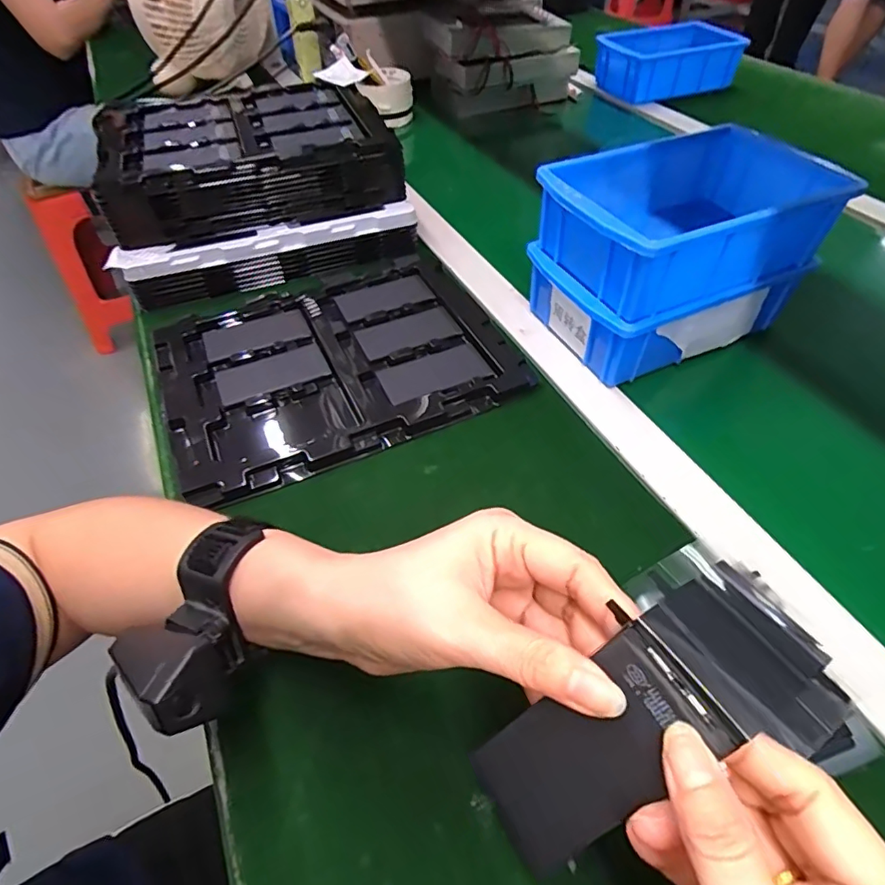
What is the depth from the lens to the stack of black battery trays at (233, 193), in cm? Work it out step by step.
Opposite edges: (96, 207), (401, 147)
Physical span parallel to the image plane: about 32.8 cm
Span in the image = sqrt((401 - 96)^2 + (207 - 147)^2) = 311 px
Focal length: about 530 px
Distance from the camera = focal length * physical span / span in the image = 530 * 32.8 / 311 = 55.9 cm
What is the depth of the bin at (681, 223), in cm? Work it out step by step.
Opposite edges: (546, 252), (865, 182)
Physical span parallel to the image plane: about 25.6 cm
Span in the image = sqrt((865 - 546)^2 + (252 - 182)^2) = 327 px
Distance from the camera = focal length * physical span / span in the image = 530 * 25.6 / 327 = 41.5 cm
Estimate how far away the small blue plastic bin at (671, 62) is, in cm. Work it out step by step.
Opposite edges: (594, 68), (748, 46)
Physical span parallel to the image plane: about 25.2 cm
Span in the image = sqrt((748 - 594)^2 + (68 - 46)^2) = 156 px
Distance from the camera = focal length * physical span / span in the image = 530 * 25.2 / 156 = 85.6 cm
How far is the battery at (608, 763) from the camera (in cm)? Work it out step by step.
Opposite edges: (505, 831), (690, 670)
Physical span parallel to the image plane: about 8.5 cm
Span in the image = sqrt((690 - 505)^2 + (831 - 670)^2) = 245 px
Distance from the camera = focal length * physical span / span in the image = 530 * 8.5 / 245 = 18.4 cm
